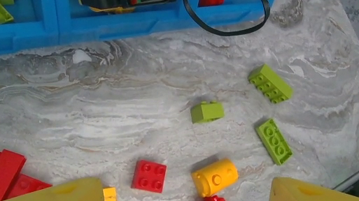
Q: For the next grasp on the orange cylinder located at 214,177, shift left or shift right?
A: Right
Q: Moving forward 0.33 m along where it's aimed, does the hand stay short of the red square brick located at 150,175?
A: No
Q: What advance is still needed to bring the fingertips level with the orange cylinder located at 214,177? Answer in meters.
A: 0.18 m
